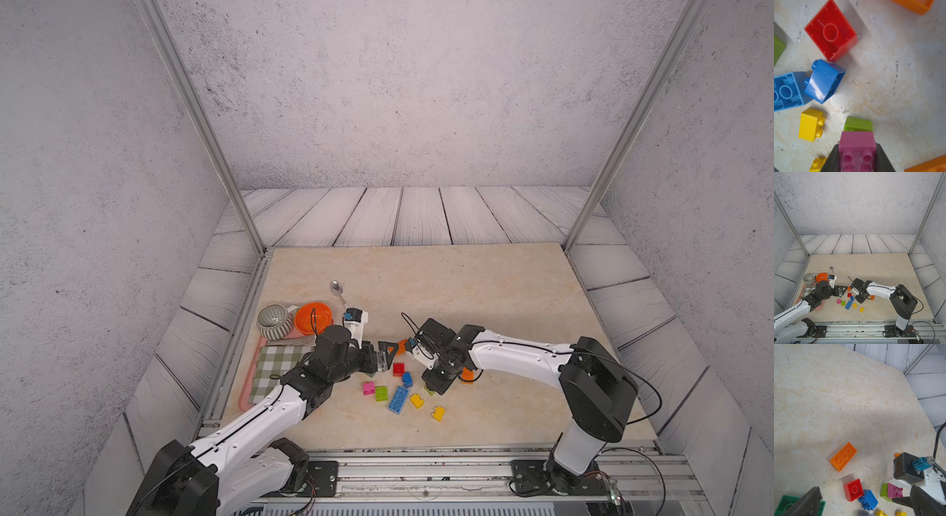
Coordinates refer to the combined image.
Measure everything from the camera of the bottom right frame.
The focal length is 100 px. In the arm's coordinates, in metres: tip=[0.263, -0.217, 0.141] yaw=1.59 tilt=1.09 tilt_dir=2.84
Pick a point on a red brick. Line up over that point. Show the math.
Red brick: pixel (854, 489)
Spot straight below the gripper: (829, 492)
Offset right in the picture: about 0.045 m
Offset up in the picture: about 0.006 m
Picture right, in the arm's axes = (cos(yaw), sin(yaw)) = (cos(1.59), sin(1.59)) = (-0.019, 1.000)
Picture up, in the arm's axes = (-sin(yaw), cos(yaw)) = (-1.000, -0.019)
Move = offset right * picture right + offset up * picture up = 0.045 * (-0.019, 1.000) + 0.006 * (-1.000, -0.019) = (-0.007, 0.045) m
New position = tip + move = (0.263, -0.217) + (-0.007, 0.045) = (0.256, -0.172) m
Length of the move = sqrt((-0.007)^2 + 0.045^2) = 0.046 m
Lined up before moving (within 0.02 m)? 0.046 >= 0.02, so no
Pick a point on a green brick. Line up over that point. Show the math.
Green brick: pixel (784, 503)
Spot straight below the gripper: (829, 492)
Offset right in the picture: about -0.067 m
Offset up in the picture: about -0.014 m
Picture right, in the arm's axes = (cos(yaw), sin(yaw)) = (cos(1.59), sin(1.59)) = (-0.019, 1.000)
Picture up, in the arm's axes = (-sin(yaw), cos(yaw)) = (-1.000, -0.019)
Move = offset right * picture right + offset up * picture up = -0.067 * (-0.019, 1.000) + (-0.014) * (-1.000, -0.019) = (0.015, -0.067) m
New position = tip + move = (0.263, -0.217) + (0.015, -0.067) = (0.278, -0.284) m
Length of the move = sqrt(0.015^2 + (-0.067)^2) = 0.069 m
Lined up before moving (within 0.02 m)? 0.069 >= 0.02, so no
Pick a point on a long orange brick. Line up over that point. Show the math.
Long orange brick: pixel (843, 456)
Spot straight below the gripper: (829, 492)
Offset right in the picture: about 0.018 m
Offset up in the picture: about 0.068 m
Picture right, in the arm's axes = (cos(yaw), sin(yaw)) = (cos(1.59), sin(1.59)) = (-0.019, 1.000)
Picture up, in the arm's axes = (-sin(yaw), cos(yaw)) = (-1.000, -0.019)
Move = offset right * picture right + offset up * picture up = 0.018 * (-0.019, 1.000) + 0.068 * (-1.000, -0.019) = (-0.068, 0.017) m
New position = tip + move = (0.263, -0.217) + (-0.068, 0.017) = (0.195, -0.200) m
Length of the move = sqrt((-0.068)^2 + 0.017^2) = 0.070 m
Lined up before moving (within 0.02 m)? 0.070 >= 0.02, so no
